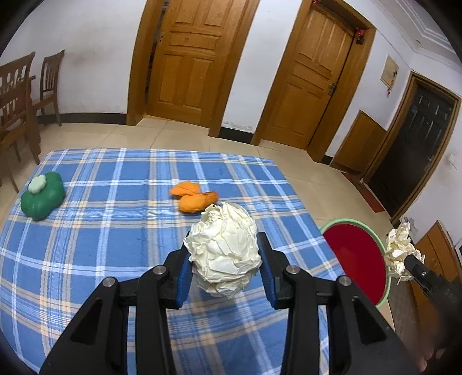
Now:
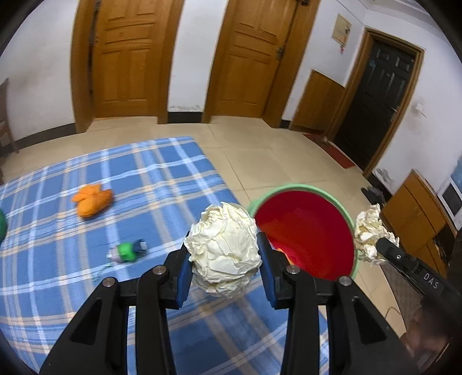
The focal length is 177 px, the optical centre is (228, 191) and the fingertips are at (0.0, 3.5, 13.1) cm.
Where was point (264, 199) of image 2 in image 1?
[325, 230]
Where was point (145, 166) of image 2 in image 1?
[240, 178]
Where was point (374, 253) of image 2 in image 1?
[403, 269]
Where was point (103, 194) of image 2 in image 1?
[213, 195]
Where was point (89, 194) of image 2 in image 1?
[192, 191]
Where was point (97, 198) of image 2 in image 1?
[208, 197]
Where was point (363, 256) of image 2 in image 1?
[393, 272]
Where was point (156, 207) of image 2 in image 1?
[257, 217]
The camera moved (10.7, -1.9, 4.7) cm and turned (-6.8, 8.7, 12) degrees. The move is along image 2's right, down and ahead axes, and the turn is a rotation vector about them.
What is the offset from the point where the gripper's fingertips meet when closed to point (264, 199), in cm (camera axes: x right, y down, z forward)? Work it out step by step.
Match in image 1: (325, 230)
Lens distortion: too large to triangulate
Depth: about 33.5 cm
Right of the camera: about 6.8 cm
Down from the camera: about 1.7 cm
Offset = (right, down, depth) - fingertips = (6.8, 1.7, 33.5) - (0.0, 3.5, 13.1) = (6.8, -1.8, 20.4) cm
Would the fingertips close on that exact spot? no
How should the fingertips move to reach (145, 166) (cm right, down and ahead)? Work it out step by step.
Match in image 1: (240, 178)
Lens distortion: too large to triangulate
Depth: about 28.5 cm
Right of the camera: about -14.5 cm
Down from the camera: about -4.3 cm
Offset = (right, down, depth) - fingertips = (-14.5, -4.3, 28.5) - (0.0, 3.5, 13.1) = (-14.5, -7.8, 15.4) cm
Would the fingertips close on that exact spot? no
